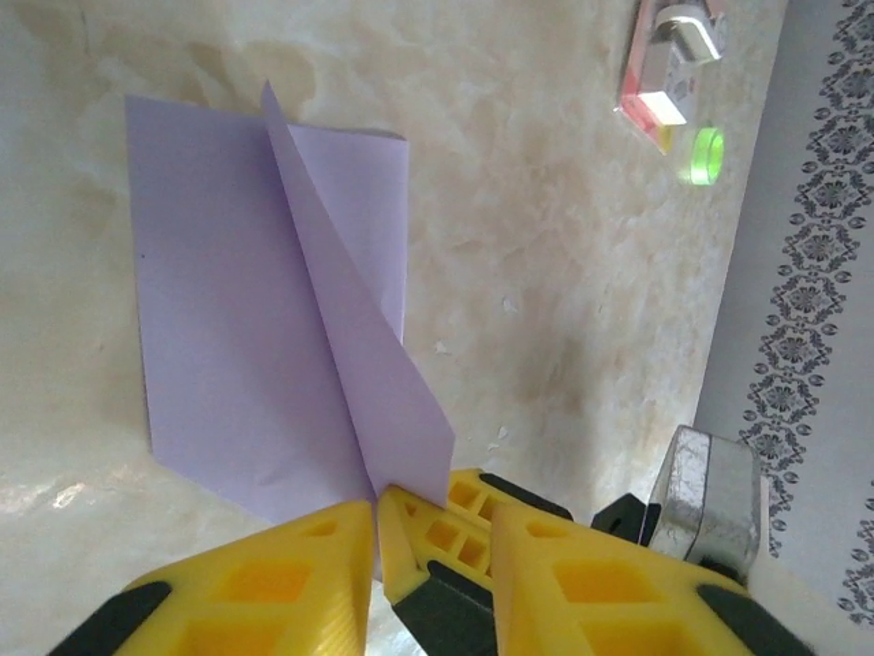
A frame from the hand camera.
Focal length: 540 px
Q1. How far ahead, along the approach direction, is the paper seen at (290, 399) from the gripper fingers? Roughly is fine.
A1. approx. 0.09 meters

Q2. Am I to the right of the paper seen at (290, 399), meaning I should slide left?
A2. yes

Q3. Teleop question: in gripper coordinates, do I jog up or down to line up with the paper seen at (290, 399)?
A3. down

